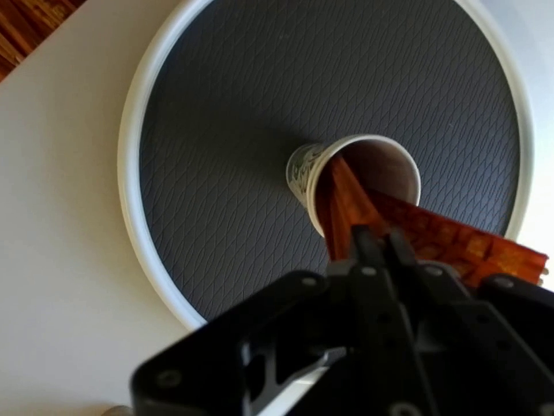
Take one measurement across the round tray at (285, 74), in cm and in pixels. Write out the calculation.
Physical size ≈ 43.3 cm
Edges: (119, 185), (517, 72)
Apparent size = √((517 - 119)² + (185 - 72)²) = 414 px
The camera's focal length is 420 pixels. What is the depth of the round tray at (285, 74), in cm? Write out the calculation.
Depth = focal length · physical size / apparent size = 420 · 43.3 / 414 = 43.9 cm
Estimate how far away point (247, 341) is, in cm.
9.5
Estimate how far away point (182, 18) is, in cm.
37.3
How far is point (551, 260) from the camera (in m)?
0.557
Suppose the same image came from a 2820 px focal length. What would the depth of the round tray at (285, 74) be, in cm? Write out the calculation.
Depth = focal length · physical size / apparent size = 2820 · 43.3 / 414 = 294.9 cm
